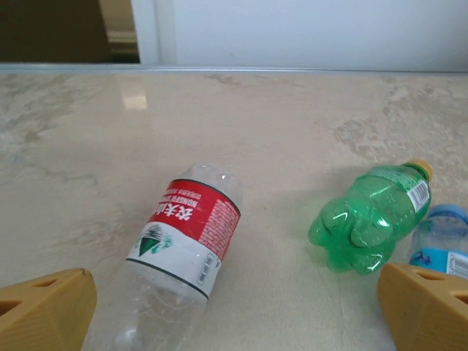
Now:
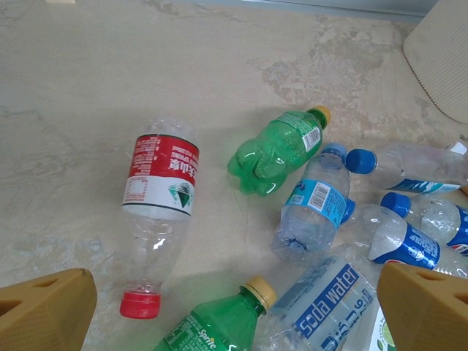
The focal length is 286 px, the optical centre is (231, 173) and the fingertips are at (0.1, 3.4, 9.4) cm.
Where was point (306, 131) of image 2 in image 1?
[411, 186]
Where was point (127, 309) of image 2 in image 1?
out of view
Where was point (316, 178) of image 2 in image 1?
[442, 247]
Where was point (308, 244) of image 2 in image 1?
out of view
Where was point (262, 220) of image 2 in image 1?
[363, 311]
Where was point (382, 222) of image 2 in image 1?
out of view
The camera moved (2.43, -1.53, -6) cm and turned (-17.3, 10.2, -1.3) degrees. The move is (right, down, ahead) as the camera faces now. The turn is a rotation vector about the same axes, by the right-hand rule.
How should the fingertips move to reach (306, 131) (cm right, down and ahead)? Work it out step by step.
In image 1: (411, 186)
Lens distortion: small
With the camera's turn undone = (411, 186) rotated by (17.3, -10.2, 1.3) degrees = (351, 104)
Shift in x = 351 − 306 = 45 px
Pixels from centre = 351 − 231 = 120 px
Depth = (focal length × move right − pixels from centre × move ahead) / shift = (286 × 2.43 − 120 × (-6)) / 45 = (694.98 − (-720)) / 45 = 1414.98 / 45 = 31.4 cm
Right of the camera = (x − centre x) × depth / focal length = (306 − 231) × 31.4 / 286 = 8.2 cm
Down from the camera = (y − centre y) × depth / focal length = (131 − 173) × 31.4 / 286 = -4.6 cm
Offset = (right, down, depth) − fingertips = (8.2, -4.6, 31.4) − (0.1, 3.4, 9.4) = (8.1, -8.0, 22.0) cm
Would the fingertips close on that exact spot? no
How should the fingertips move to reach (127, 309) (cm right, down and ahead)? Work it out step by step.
In image 1: out of view, so can't triangulate
Depth by eye ≈ 22.6 cm
Right of the camera ≈ -8.3 cm
Down from the camera ≈ 10.9 cm
Offset = (right, down, depth) − fingertips = (-8.3, 10.9, 22.6) − (0.1, 3.4, 9.4) = (-8.4, 7.5, 13.2) cm
Would the fingertips close on that exact spot? no
